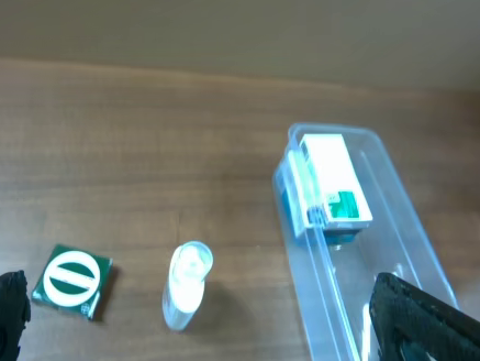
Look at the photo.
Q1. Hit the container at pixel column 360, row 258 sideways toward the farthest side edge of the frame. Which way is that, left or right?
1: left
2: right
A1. 1

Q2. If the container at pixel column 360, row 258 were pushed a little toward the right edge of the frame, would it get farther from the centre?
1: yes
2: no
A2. 1

